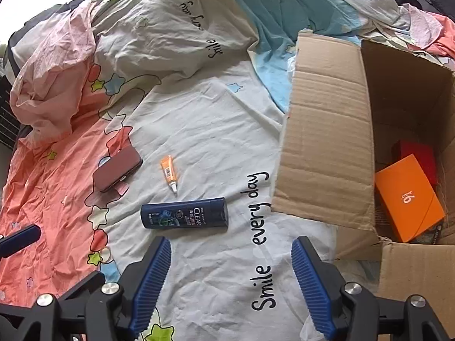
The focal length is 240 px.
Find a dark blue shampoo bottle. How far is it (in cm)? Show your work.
Position in the image: (184, 213)
Endpoints: (183, 201), (184, 229)
Apparent size = √((184 − 183)² + (229 − 201)²) = 28 px
True size ≈ 4.2 cm
Depth = focal length × true size / apparent size = 240 × 4.2 / 28 = 36.0 cm
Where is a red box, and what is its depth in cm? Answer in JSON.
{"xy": [417, 152], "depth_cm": 27.9}
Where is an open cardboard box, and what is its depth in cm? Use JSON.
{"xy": [327, 154], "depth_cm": 17.9}
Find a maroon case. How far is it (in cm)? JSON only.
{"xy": [116, 168], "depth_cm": 42.8}
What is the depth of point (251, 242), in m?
0.337
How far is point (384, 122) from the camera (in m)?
0.341
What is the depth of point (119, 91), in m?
0.496
